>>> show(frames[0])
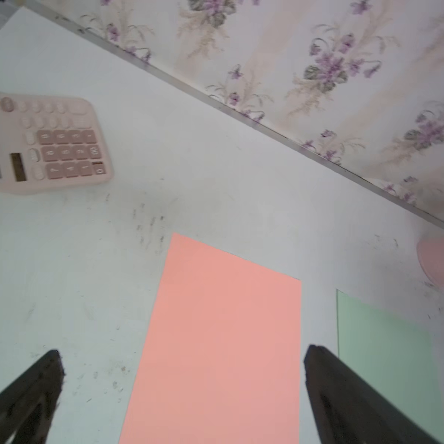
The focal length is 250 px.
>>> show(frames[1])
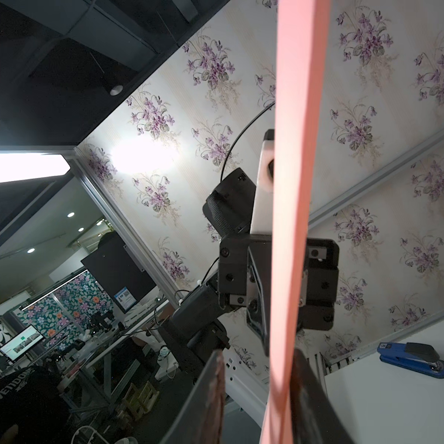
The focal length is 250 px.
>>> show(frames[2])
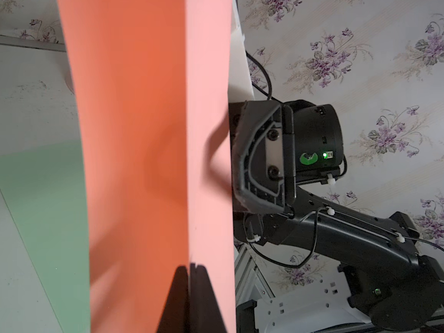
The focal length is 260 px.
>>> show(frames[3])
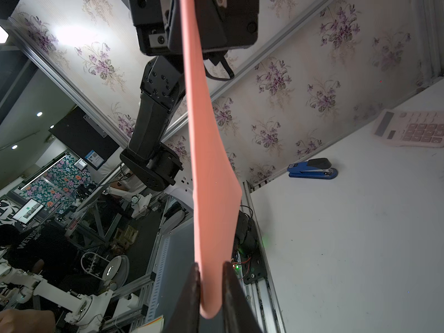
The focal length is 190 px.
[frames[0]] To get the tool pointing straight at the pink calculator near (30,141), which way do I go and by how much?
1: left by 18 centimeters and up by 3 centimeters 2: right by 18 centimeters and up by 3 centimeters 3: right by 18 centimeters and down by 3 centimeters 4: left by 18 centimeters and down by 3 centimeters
1
